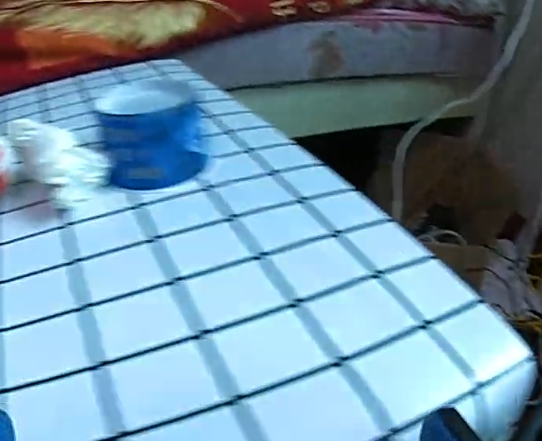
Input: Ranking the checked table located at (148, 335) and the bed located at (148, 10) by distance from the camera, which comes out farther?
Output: the bed
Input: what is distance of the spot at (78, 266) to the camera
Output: 24 cm
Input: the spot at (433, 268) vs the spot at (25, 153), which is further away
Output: the spot at (25, 153)
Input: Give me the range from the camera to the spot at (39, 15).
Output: 53 cm
